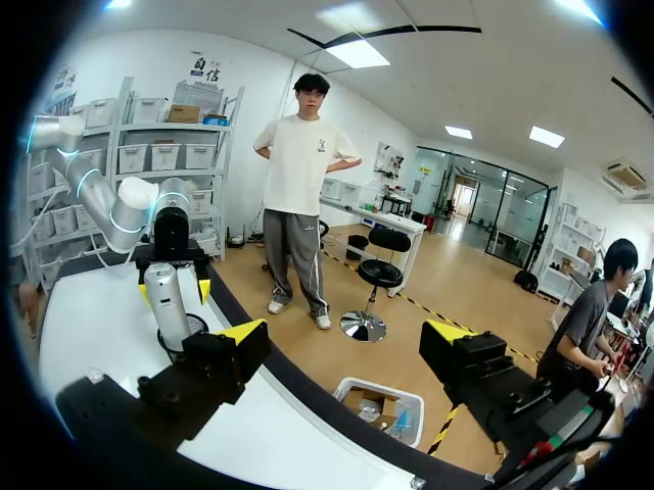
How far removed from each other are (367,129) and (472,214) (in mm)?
3690

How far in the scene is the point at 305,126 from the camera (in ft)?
3.777

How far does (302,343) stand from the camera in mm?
1355

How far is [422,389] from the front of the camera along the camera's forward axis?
3.577ft

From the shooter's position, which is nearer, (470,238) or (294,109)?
(294,109)

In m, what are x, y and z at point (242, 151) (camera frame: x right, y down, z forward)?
(-1.188, -1.149, 2.245)

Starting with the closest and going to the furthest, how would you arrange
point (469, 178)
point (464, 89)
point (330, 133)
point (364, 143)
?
point (330, 133), point (464, 89), point (364, 143), point (469, 178)

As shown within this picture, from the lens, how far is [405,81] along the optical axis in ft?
8.065

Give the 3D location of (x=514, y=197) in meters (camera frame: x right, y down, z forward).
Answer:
(4.710, -1.312, 4.303)

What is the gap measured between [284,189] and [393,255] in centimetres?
182.5

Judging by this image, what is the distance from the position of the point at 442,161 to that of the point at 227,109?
539.3cm

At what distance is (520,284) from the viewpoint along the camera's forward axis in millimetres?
3068

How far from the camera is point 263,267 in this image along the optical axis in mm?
2149

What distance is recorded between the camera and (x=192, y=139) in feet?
5.028

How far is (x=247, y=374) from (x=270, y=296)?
181.4 cm

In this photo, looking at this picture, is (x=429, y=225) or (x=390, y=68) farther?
(x=429, y=225)

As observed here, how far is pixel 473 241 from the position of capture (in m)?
5.160

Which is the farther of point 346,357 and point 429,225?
point 429,225

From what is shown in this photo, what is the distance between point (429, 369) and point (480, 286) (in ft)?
7.124

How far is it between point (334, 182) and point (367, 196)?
40.2 cm

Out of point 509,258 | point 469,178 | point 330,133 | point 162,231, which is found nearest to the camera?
point 162,231

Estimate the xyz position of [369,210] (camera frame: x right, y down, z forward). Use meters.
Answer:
(0.297, -0.361, 2.175)

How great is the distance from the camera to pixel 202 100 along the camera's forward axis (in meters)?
1.382
